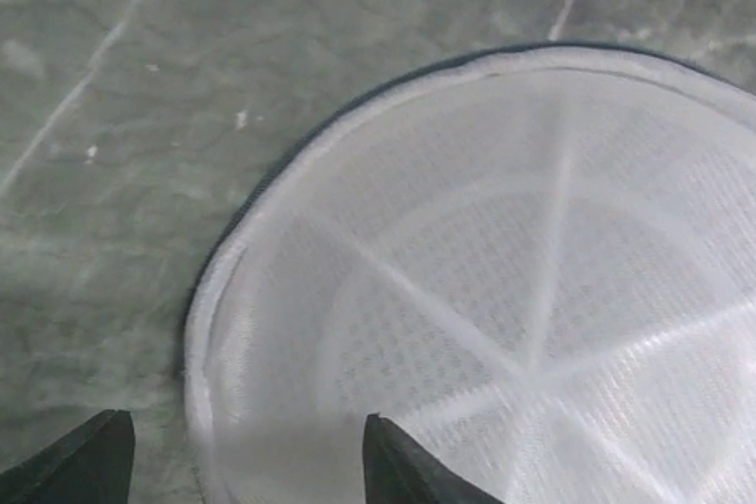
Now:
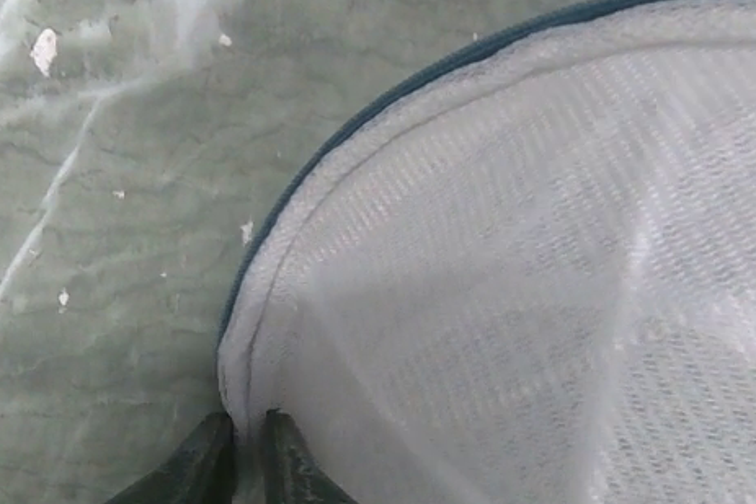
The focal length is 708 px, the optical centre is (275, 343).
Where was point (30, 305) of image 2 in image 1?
[63, 153]
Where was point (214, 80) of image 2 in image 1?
out of view
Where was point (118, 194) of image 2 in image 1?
[151, 67]
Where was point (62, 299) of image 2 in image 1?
[91, 151]
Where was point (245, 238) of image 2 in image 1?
[239, 124]
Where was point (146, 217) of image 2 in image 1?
[169, 92]
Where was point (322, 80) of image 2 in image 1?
[313, 6]
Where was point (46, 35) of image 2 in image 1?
out of view
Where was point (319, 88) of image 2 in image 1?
[310, 12]
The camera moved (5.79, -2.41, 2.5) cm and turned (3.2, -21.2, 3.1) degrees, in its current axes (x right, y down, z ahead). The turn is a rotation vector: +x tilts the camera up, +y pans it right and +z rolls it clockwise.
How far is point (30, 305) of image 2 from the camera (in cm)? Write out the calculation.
Match in image 1: (63, 153)
Lens distortion: small
With the camera's turn undone = (63, 153) rotated by (-3.2, 21.2, -3.1) degrees = (324, 206)
Shift in x = 324 - 30 = 294 px
Pixels from centre = 324 - 275 = 49 px
Depth = (focal length × move right - pixels from centre × move ahead) / shift = (708 × 5.79 - 49 × 2.5) / 294 = (4099.32 - 122.5) / 294 = 3976.82 / 294 = 13.5 cm
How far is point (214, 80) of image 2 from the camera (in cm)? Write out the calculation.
Match in image 1: out of view, so can't triangulate
Estimated depth ≈ 13.1 cm
